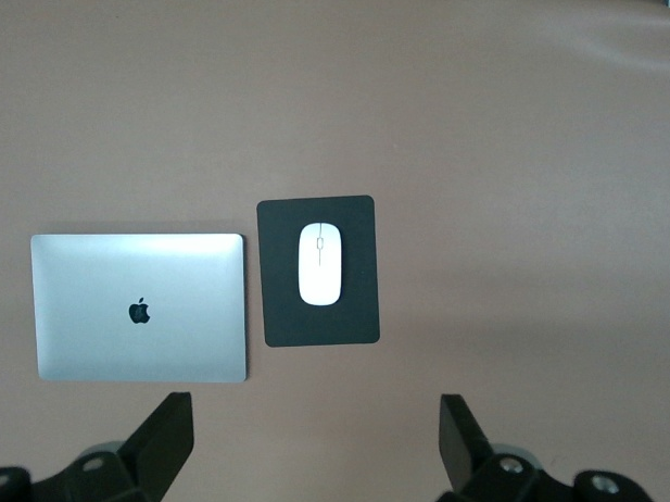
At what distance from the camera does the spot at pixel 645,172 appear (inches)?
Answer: Looks like 22.5 in.
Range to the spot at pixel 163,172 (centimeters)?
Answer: 59.4 cm, roughly.
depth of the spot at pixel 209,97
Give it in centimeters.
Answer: It's about 58.6 cm away.
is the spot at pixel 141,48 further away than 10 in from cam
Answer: yes
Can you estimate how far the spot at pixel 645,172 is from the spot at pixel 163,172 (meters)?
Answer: Estimated: 0.672 m.
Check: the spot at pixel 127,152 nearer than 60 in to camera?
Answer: yes
